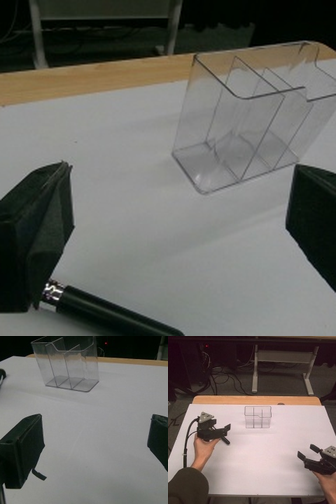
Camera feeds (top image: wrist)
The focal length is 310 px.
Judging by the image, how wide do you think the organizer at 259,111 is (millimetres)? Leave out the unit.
146
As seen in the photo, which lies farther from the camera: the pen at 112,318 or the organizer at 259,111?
organizer
